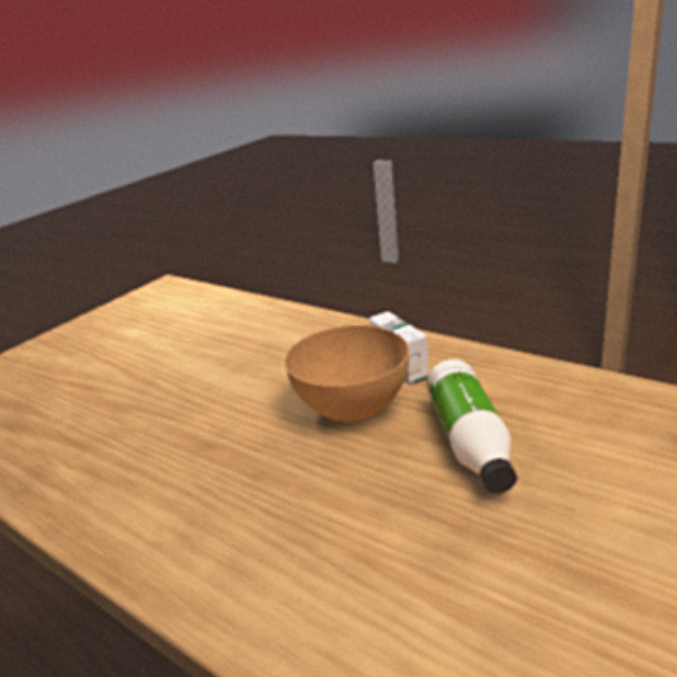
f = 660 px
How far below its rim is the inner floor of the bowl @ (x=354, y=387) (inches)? 2.6
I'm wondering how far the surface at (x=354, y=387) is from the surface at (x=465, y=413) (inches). 4.5
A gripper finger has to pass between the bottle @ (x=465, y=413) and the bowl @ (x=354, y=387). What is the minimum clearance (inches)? 0.9
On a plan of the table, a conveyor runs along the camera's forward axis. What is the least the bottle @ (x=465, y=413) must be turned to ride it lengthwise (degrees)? 3
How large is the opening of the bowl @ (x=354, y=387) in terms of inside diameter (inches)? 5.3
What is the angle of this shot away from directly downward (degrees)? 63
